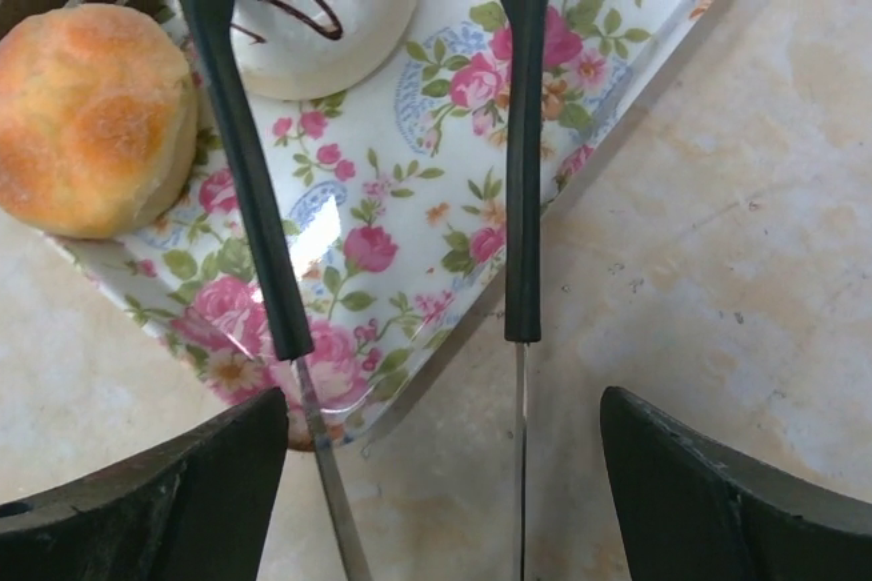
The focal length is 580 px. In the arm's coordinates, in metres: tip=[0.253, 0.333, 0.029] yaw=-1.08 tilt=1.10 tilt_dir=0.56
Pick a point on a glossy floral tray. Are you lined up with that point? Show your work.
Glossy floral tray: pixel (383, 152)
Where the gripper would land if lowered vertically: (452, 407)
Error right in the picture ≈ -0.019 m
Error up in the picture ≈ 0.076 m
Picture right, in the arm's axes = (cos(yaw), sin(yaw)) = (cos(-1.08), sin(-1.08)) = (0.471, -0.882)
Picture up, in the arm's axes = (-sin(yaw), cos(yaw)) = (0.882, 0.471)
Move = error right · picture right + error up · picture up = -0.019 · (0.471, -0.882) + 0.076 · (0.882, 0.471) = (0.058, 0.053) m
New position = tip + move = (0.253, 0.333) + (0.058, 0.053) = (0.311, 0.386) m
Length of the move = √(0.058² + 0.053²) = 0.079 m
Lined up (within 0.02 m)? 0.079 ≥ 0.02, so no
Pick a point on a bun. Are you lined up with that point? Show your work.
Bun: pixel (80, 109)
Where the gripper would land if lowered vertically: (452, 407)
Error right in the picture ≈ -0.092 m
Error up in the picture ≈ 0.074 m
Picture right, in the arm's axes = (cos(yaw), sin(yaw)) = (cos(-1.08), sin(-1.08)) = (0.471, -0.882)
Picture up, in the arm's axes = (-sin(yaw), cos(yaw)) = (0.882, 0.471)
Move = error right · picture right + error up · picture up = -0.092 · (0.471, -0.882) + 0.074 · (0.882, 0.471) = (0.022, 0.116) m
New position = tip + move = (0.253, 0.333) + (0.022, 0.116) = (0.275, 0.449) m
Length of the move = √(0.022² + 0.116²) = 0.118 m
Lined up (within 0.02 m)? 0.118 ≥ 0.02, so no
